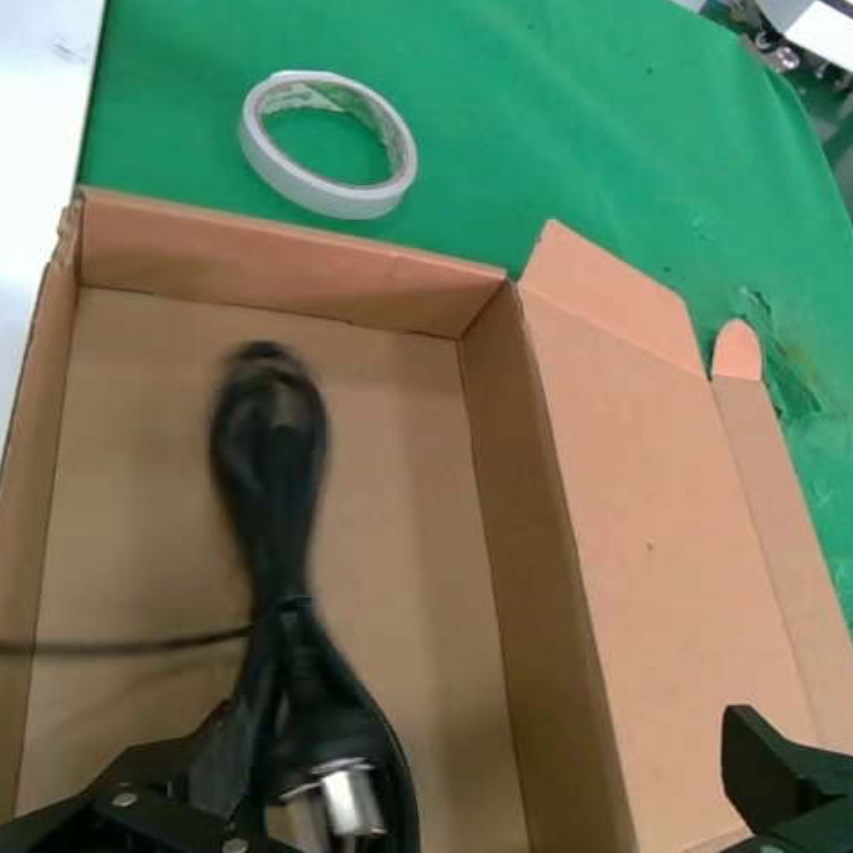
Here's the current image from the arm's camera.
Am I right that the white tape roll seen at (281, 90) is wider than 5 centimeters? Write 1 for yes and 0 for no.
1
